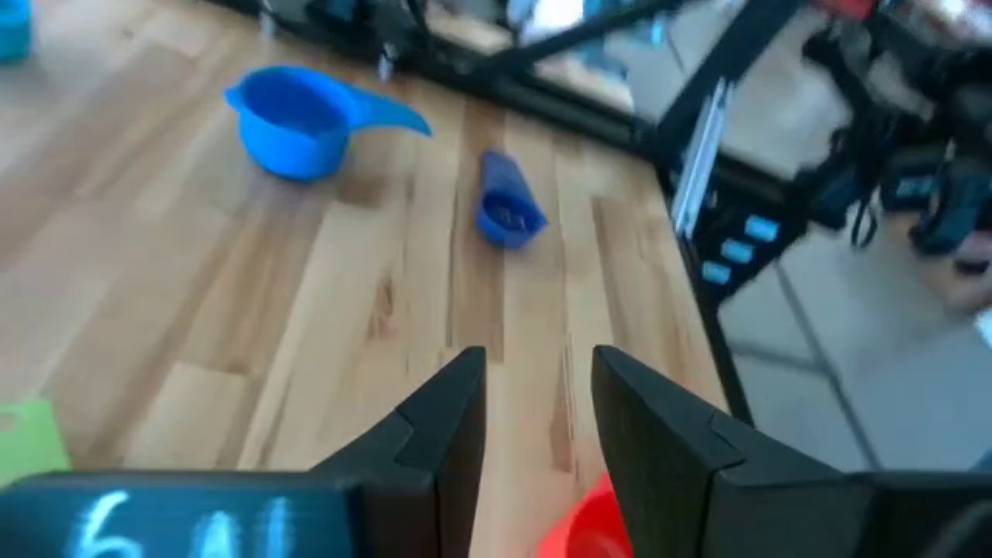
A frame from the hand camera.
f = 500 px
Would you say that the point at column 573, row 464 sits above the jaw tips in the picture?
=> no
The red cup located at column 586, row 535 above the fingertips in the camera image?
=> no
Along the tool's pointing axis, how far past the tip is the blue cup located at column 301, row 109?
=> 0.284 meters
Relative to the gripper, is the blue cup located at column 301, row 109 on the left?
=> yes
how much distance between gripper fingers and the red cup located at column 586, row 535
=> 0.194 meters
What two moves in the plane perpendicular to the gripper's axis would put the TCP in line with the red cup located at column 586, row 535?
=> 0.035 meters to the right and 0.159 meters down
